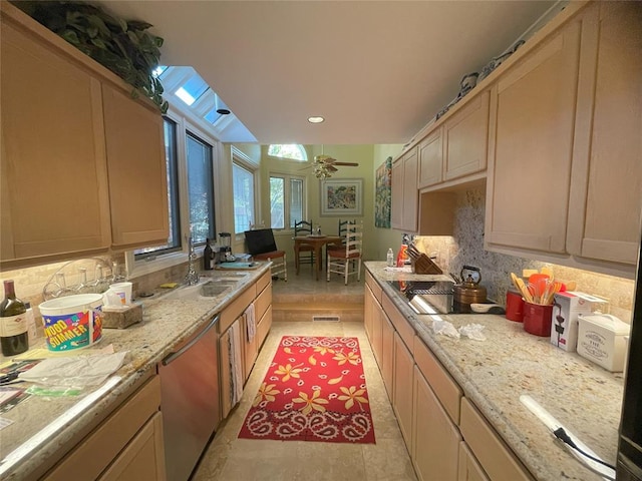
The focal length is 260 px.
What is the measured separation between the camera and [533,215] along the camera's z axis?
38.6 inches

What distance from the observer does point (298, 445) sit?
1664mm

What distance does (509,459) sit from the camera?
693 millimetres

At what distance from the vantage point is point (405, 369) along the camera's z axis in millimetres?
1569

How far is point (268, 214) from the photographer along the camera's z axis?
5.52 m

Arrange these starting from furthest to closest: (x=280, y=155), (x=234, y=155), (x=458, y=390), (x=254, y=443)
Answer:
(x=280, y=155) > (x=234, y=155) > (x=254, y=443) > (x=458, y=390)

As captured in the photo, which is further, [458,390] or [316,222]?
[316,222]

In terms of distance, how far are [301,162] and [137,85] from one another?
485 centimetres

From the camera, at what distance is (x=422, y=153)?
2.07m

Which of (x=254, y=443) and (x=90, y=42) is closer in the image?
(x=90, y=42)

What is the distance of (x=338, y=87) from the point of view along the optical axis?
1.89m

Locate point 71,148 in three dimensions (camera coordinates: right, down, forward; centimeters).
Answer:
(-94, -35, 100)

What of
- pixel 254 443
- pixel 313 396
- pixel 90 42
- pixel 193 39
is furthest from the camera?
pixel 313 396

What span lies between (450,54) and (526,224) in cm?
112

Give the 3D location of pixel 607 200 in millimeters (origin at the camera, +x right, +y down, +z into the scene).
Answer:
(779, -108, 717)

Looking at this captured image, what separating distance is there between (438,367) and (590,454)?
0.52 m

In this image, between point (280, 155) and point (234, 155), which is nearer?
point (234, 155)

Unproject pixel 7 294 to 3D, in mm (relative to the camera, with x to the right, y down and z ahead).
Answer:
(-1164, 199, 979)

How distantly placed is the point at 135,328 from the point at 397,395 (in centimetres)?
160

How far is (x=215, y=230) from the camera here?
11.1ft

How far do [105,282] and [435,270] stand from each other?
2.52 meters

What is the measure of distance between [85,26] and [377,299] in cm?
247

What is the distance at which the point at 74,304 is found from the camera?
3.74ft
